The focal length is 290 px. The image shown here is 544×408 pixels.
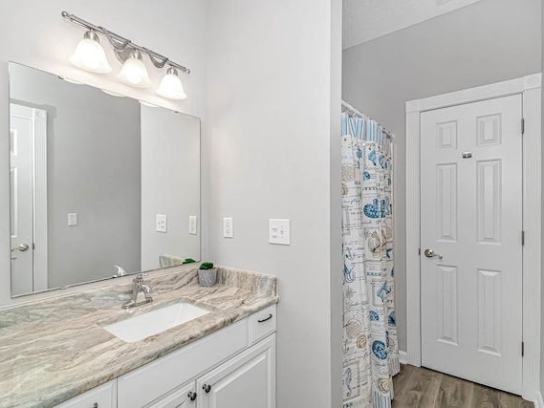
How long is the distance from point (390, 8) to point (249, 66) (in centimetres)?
157

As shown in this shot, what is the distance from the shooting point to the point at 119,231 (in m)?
1.44

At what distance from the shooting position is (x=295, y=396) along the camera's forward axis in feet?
4.87

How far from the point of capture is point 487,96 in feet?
7.24

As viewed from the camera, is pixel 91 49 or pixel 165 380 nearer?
pixel 165 380

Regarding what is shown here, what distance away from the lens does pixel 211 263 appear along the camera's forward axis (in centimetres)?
177

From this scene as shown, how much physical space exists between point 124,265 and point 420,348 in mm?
2415

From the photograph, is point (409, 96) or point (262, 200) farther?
point (409, 96)

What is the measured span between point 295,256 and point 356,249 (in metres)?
0.45

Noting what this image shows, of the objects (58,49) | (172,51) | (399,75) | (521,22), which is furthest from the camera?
(399,75)

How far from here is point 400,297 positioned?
8.49ft

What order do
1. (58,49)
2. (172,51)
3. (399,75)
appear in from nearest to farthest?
(58,49), (172,51), (399,75)

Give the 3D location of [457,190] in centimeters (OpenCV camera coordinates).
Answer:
(145, -10, 233)

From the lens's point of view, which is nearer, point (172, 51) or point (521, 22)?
point (172, 51)

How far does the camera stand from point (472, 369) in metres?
2.27

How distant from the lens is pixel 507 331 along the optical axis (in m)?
2.15

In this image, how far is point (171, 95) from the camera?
5.22 feet

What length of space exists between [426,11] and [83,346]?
314 cm

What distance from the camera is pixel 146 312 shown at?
1336 millimetres

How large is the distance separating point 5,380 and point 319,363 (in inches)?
46.9

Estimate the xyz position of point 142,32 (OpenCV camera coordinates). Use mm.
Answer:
(-674, -891, 1504)

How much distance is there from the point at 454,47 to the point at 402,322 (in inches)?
90.9

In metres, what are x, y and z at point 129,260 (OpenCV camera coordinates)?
(-0.72, 0.29, 1.46)
